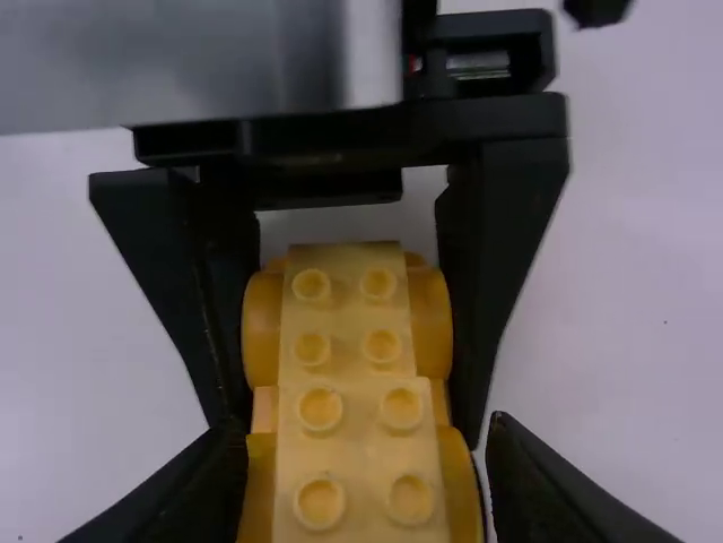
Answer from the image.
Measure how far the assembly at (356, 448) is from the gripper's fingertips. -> approximately 0.009 m
